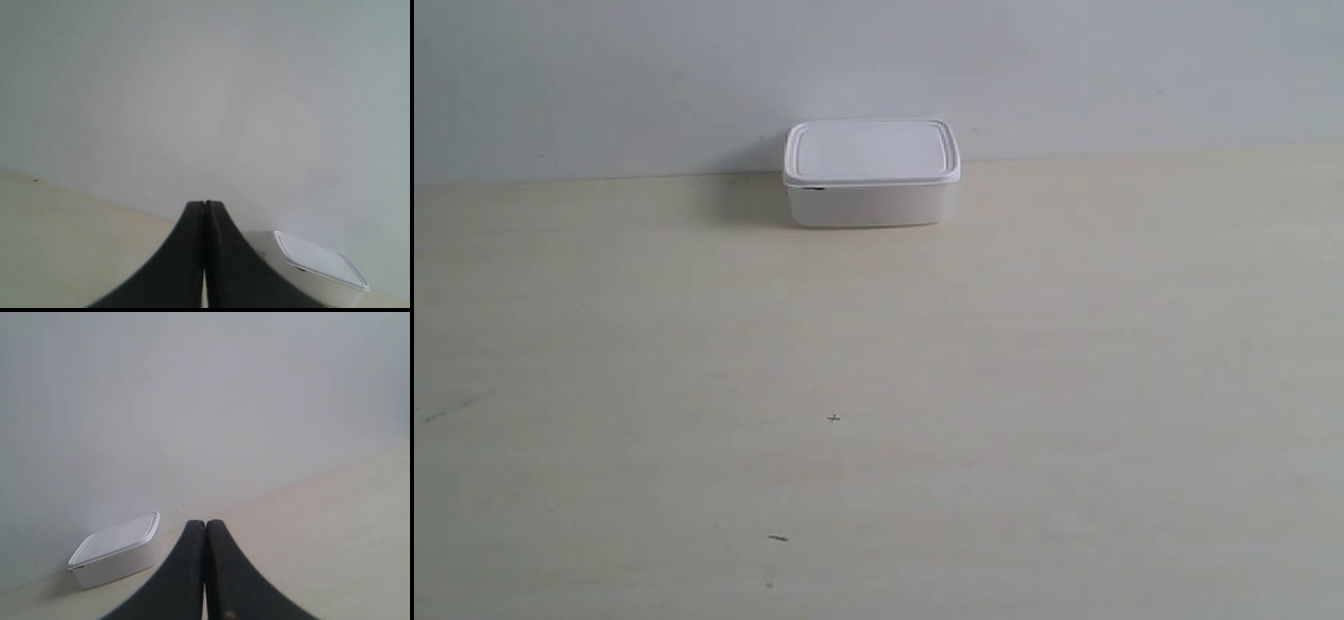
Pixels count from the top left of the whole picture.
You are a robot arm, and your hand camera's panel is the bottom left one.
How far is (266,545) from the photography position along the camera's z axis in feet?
1.865

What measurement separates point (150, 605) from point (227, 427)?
611mm

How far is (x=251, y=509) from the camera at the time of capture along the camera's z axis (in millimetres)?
714

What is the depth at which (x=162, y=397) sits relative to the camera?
2.086ft

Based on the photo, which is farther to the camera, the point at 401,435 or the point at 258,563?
the point at 401,435

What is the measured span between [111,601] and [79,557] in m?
0.128

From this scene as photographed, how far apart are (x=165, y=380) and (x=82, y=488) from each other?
299 millimetres

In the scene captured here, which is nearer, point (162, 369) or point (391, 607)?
point (391, 607)

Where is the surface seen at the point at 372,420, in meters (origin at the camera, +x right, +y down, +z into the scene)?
(0.353, -0.097, 0.677)

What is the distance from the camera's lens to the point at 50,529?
728 mm

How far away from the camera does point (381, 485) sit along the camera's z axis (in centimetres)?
60.8

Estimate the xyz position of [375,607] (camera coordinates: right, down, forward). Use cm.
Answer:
(19.5, 16.1, 37.5)

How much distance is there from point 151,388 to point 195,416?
0.340 ft

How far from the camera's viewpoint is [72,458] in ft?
2.208

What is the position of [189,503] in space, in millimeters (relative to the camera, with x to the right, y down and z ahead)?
(-34, 84, 725)

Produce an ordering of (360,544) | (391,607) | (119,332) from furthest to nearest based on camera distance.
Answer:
1. (119,332)
2. (360,544)
3. (391,607)

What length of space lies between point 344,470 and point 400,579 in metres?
0.354

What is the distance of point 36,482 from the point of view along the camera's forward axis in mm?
687

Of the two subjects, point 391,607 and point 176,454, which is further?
point 176,454

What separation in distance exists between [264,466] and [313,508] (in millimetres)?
136

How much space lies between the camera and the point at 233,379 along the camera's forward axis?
631mm

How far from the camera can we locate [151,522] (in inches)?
27.10

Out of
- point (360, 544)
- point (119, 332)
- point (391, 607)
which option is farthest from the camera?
point (119, 332)
